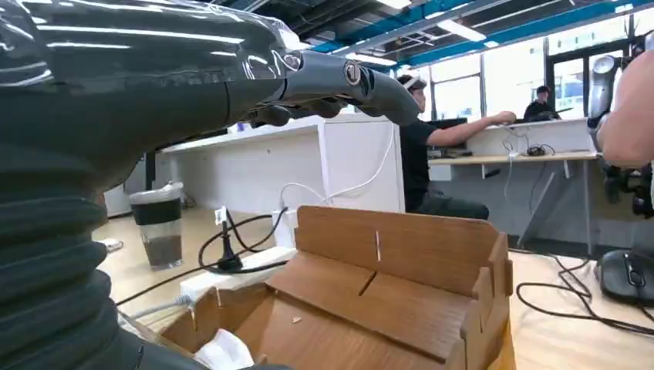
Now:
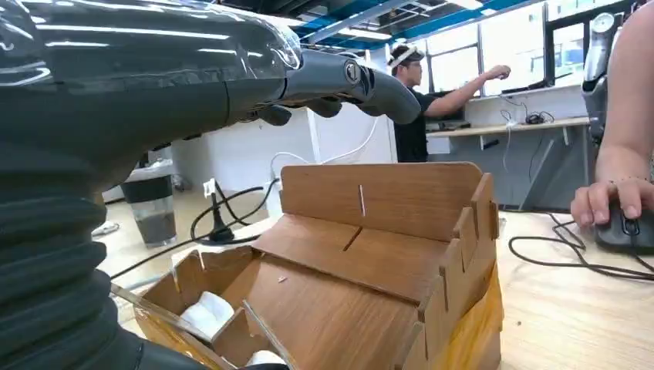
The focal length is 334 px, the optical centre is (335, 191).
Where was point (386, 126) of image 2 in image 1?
[395, 161]
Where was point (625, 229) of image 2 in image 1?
[630, 279]
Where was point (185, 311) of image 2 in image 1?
[200, 348]
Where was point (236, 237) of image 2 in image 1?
[244, 267]
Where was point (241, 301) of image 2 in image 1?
[255, 341]
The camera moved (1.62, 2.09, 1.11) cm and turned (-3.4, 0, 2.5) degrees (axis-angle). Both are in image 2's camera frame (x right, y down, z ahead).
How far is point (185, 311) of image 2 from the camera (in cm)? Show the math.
In image 1: (200, 348)
Lens distortion: small
Corrected for the turn = (200, 348) rotated by (3.4, 0, -2.5) degrees = (210, 330)
Shift in x = 210 − 185 = 25 px
Pixels from centre = 210 − 335 = -125 px
Depth = (focal length × move right − pixels from centre × move ahead) / shift = (334 × 1.62 − (-125) × 1.11) / 25 = (541.08 − (-138.75)) / 25 = 679.83 / 25 = 27.2 cm
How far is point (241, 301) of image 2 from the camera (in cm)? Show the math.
In image 1: (255, 341)
Lens distortion: small
Corrected for the turn = (255, 341) rotated by (3.4, 0, -2.5) degrees = (263, 321)
Shift in x = 263 − 241 = 22 px
Pixels from centre = 263 − 335 = -72 px
Depth = (focal length × move right − pixels from centre × move ahead) / shift = (334 × 1.62 − (-72) × 1.11) / 22 = (541.08 − (-79.92)) / 22 = 621 / 22 = 28.2 cm
